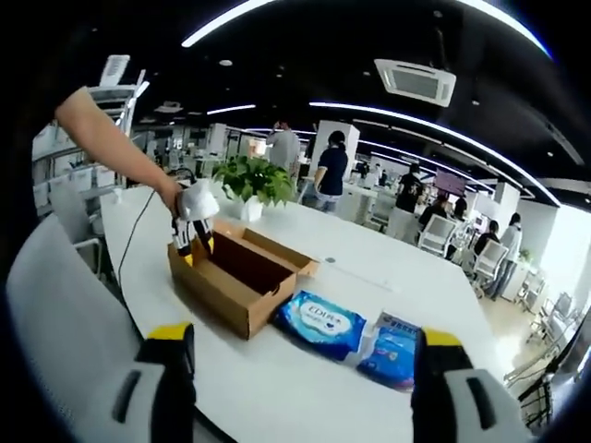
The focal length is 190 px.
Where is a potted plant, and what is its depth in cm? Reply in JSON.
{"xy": [254, 180], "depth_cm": 78.1}
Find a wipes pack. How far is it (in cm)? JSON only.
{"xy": [321, 323], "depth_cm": 35.5}
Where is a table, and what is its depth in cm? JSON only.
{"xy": [388, 268], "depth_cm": 71.8}
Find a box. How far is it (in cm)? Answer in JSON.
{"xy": [242, 277], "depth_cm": 48.6}
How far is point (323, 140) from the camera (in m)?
5.457
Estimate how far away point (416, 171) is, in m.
2.516
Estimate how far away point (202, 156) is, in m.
5.290
